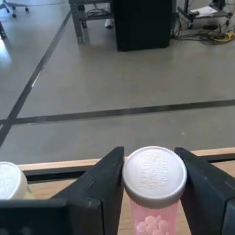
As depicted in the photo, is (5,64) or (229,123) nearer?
(229,123)

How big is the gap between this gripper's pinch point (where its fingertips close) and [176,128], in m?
1.37

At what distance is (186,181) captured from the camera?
0.08 meters

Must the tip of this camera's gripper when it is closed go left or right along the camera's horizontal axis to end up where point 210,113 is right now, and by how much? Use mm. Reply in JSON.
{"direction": "right", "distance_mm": 663}

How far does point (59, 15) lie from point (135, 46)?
6.501 ft

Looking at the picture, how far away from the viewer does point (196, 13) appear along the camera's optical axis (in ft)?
8.72

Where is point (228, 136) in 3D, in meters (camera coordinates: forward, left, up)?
(1.324, -0.719, -0.125)

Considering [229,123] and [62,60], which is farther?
[62,60]

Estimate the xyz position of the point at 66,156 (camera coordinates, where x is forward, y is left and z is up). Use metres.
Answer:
(1.336, 0.316, -0.242)

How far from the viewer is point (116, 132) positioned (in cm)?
145.3

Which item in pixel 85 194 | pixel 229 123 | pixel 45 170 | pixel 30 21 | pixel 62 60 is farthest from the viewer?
pixel 30 21

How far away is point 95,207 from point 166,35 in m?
2.43

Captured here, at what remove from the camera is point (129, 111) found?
1.59 metres

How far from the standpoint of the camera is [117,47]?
2357 millimetres

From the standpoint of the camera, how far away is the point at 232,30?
8.263 feet

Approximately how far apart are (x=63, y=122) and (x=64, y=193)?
1562mm

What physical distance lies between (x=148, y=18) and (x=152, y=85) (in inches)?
31.00

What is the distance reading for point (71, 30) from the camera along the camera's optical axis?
300.7cm

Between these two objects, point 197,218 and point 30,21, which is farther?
point 30,21

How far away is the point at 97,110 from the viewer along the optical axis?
1.65 metres

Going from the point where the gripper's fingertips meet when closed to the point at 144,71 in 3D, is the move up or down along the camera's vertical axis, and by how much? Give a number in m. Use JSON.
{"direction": "up", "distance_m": 0.459}

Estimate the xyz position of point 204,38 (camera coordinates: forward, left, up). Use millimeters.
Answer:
(2456, -1032, 944)

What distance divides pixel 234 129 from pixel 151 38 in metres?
1.36

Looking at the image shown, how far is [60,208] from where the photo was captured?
36 millimetres

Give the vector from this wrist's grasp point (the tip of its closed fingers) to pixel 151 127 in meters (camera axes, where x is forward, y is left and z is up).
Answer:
(1.350, -0.223, -0.046)

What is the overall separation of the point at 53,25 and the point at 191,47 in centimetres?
210.6

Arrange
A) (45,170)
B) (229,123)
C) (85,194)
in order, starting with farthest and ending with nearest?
(229,123)
(45,170)
(85,194)
